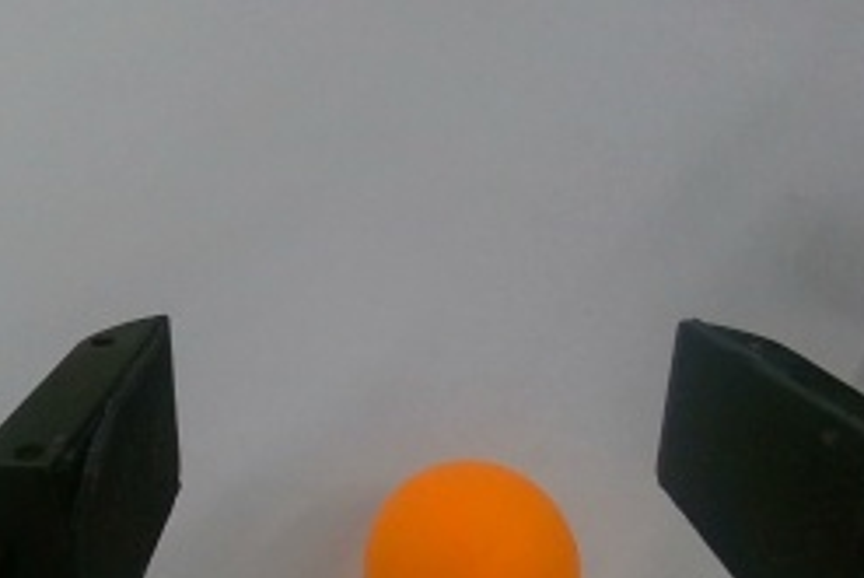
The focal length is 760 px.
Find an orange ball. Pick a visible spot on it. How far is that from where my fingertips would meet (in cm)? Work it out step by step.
Where the fingertips would meet: at (410, 374), depth ≈ 11.2 cm
Orange ball: at (470, 569), depth ≈ 12.9 cm
Ahead = object depth - fingertip depth = 12.9 - 11.2 = 1.7 cm
Right of the fingertips ≈ 1.2 cm
Down from the fingertips ≈ 3.3 cm
Straight-line distance = √(ahead² + right² + down²) = √(1.7² + 1.2² + 3.3²) = 3.9 cm
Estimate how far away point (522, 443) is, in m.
0.19
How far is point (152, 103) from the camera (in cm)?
24.4
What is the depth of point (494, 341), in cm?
20.4
